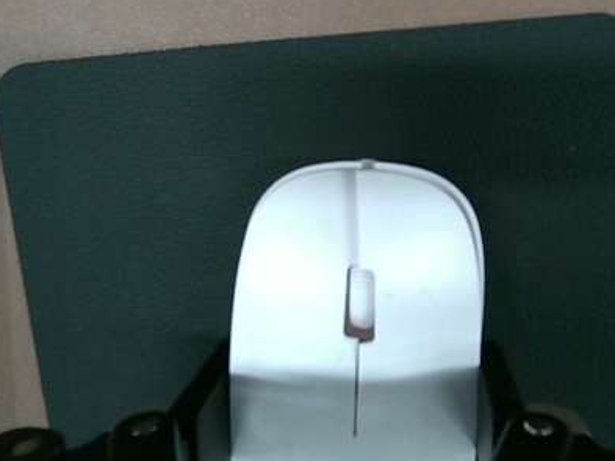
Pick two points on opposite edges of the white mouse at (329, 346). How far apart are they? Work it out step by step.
Actual span ≈ 5.8 cm
Opposite edges: (230, 346), (479, 346)
Span in pixels = 479 - 230 = 249 px
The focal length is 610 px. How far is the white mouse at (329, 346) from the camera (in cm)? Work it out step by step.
Distance from the camera = focal length * actual span / span in pixels = 610 * 5.8 / 249 = 14.2 cm
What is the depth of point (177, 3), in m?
0.150
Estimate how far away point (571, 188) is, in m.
0.156
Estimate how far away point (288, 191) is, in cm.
14.3
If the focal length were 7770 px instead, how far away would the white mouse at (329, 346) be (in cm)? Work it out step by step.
Distance from the camera = focal length * actual span / span in pixels = 7770 * 5.8 / 249 = 181.0 cm
